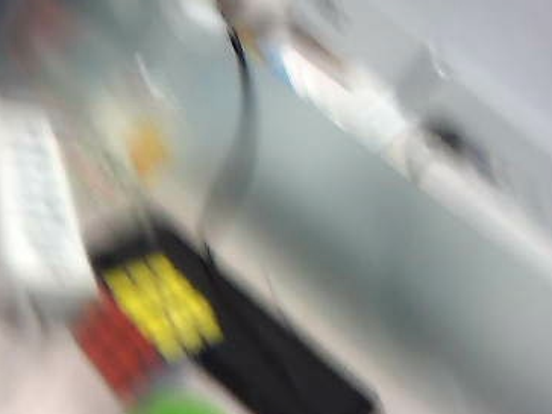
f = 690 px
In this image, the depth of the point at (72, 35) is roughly 25.5in.
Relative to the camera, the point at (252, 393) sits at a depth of 19.4in.
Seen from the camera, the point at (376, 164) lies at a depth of 22.0in.
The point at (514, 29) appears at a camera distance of 25.3in.
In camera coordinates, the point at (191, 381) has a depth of 18.9in.
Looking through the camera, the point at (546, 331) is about 21.0in away.
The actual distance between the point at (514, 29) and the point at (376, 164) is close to 8.0in.
